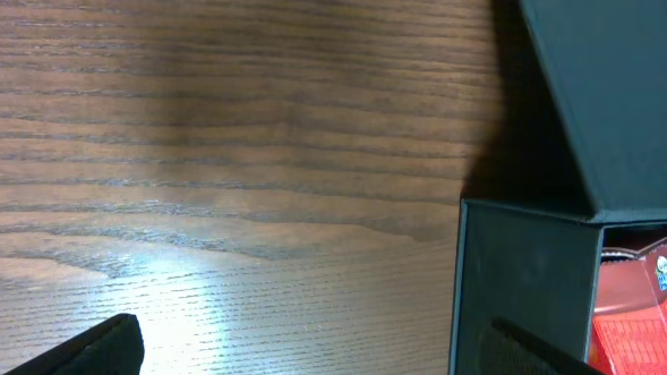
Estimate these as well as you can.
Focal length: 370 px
- Give me the side offset to the lid, measured from the fingertips. Answer in centimeters.
= 13.2 right
- Is the lid higher or lower than the gripper's aim point in the wrist camera, and by what distance? Answer in centimeters.
= 6.7 up
- Along the approach vector, what's the offset from the TCP to the lid? Answer in centimeters. Number only.
= 10.9
